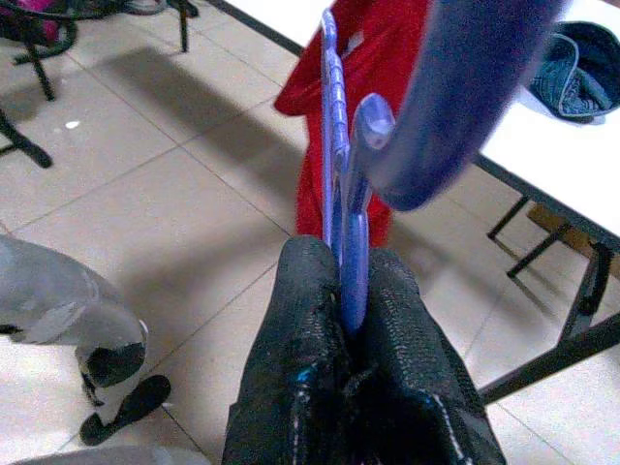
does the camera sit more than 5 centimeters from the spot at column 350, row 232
yes
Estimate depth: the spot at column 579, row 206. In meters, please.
I'd say 0.413 meters.
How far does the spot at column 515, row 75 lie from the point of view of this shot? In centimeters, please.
The spot at column 515, row 75 sits about 4.1 centimeters away.
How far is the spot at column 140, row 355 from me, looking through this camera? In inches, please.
Somewhere near 26.8 inches.
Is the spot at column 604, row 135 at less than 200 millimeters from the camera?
no
